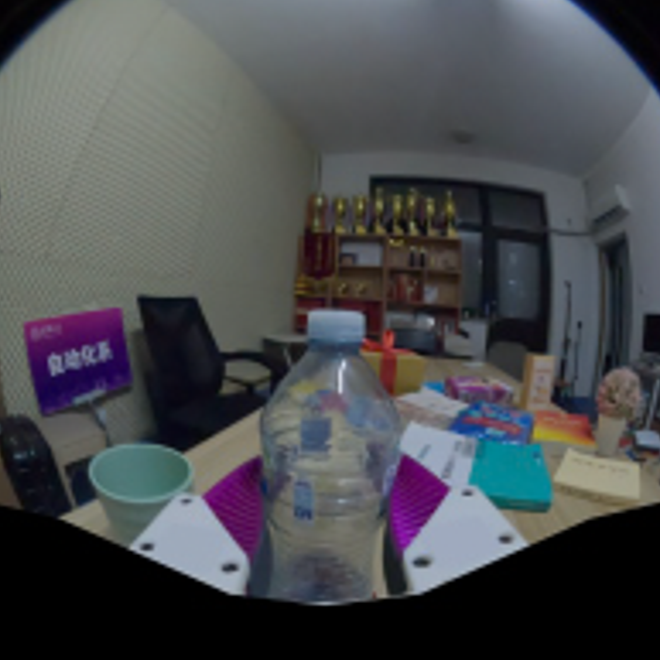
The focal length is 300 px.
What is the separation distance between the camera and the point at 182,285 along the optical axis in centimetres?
177.6

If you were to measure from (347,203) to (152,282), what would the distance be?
8.277 feet

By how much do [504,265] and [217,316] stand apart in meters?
3.172

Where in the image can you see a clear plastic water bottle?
(326,466)

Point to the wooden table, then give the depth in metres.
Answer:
(244, 425), 0.539 metres

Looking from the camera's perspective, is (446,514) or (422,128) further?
(422,128)

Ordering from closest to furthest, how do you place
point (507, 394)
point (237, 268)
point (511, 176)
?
point (507, 394), point (237, 268), point (511, 176)

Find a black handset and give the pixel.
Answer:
(32, 466)

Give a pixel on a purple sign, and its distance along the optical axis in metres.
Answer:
(76, 360), 1.007 metres

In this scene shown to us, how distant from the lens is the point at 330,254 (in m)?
3.292

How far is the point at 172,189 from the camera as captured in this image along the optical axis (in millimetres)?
1514

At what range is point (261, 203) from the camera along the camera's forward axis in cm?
249.8

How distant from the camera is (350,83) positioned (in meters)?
1.992

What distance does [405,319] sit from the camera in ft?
10.396

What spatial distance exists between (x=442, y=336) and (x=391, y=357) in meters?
2.398

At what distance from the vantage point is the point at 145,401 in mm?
1522

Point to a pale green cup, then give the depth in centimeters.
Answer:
(138,487), 17.8 centimeters

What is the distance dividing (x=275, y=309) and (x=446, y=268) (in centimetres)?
188.7

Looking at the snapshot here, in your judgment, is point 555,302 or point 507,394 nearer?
point 507,394

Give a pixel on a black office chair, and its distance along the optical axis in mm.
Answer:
(189, 367), 1400 mm

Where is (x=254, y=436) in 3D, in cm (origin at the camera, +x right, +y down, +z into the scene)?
(-13.3, 18.8, 49.7)

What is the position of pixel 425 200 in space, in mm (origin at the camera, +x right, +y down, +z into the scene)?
(1098, -1489, 3073)

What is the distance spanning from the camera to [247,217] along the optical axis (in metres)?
2.336
